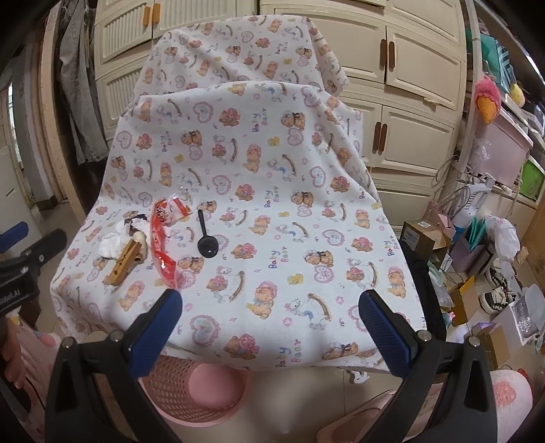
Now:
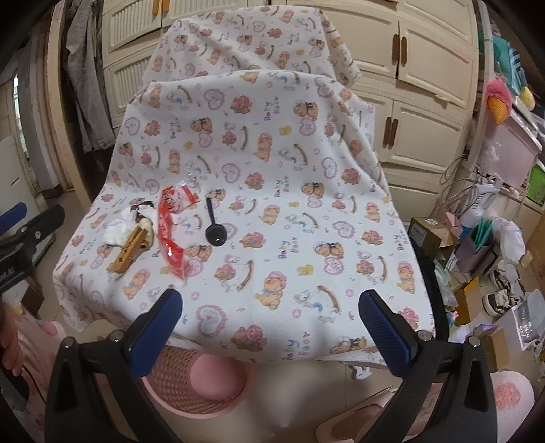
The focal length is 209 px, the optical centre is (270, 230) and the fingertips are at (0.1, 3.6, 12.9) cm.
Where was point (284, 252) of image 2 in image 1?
[275, 262]
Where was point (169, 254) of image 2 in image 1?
[162, 267]
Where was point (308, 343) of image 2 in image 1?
[300, 350]
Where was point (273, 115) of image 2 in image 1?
[261, 127]
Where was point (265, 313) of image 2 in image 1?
[257, 322]
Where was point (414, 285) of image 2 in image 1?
[404, 290]
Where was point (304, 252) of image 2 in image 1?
[294, 261]
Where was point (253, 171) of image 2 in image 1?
[243, 182]
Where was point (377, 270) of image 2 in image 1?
[367, 276]
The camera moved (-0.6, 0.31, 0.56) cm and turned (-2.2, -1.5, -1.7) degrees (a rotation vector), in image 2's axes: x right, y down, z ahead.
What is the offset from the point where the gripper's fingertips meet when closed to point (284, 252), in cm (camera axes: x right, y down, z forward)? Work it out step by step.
In image 1: (275, 262)
Lens distortion: small
With the camera's turn undone = (275, 262) rotated by (2.2, 1.5, 1.7) degrees = (280, 254)
Parallax in x = 280 - 284 = -4 px, too small to triangulate
Depth by eye: about 25.4 cm
Right of the camera = (x - centre x) * depth / focal length = (284 - 270) * 25.4 / 209 = 1.7 cm
Down from the camera = (y - centre y) * depth / focal length = (252 - 230) * 25.4 / 209 = 2.7 cm
From the fingertips = (right, down, depth) - fingertips = (1.7, 2.7, 25.4) - (0.1, 3.6, 12.9) = (1.6, -0.9, 12.5) cm
Between the fingers? no
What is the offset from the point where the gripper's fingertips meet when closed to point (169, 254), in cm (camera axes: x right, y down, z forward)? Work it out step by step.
In image 1: (162, 267)
Lens distortion: too large to triangulate
Depth by eye: about 21.0 cm
Right of the camera: about -11.1 cm
Down from the camera: about 2.7 cm
From the fingertips = (right, down, depth) - fingertips = (-11.1, 2.7, 21.0) - (0.1, 3.6, 12.9) = (-11.2, -0.9, 8.1) cm
Between the fingers? no
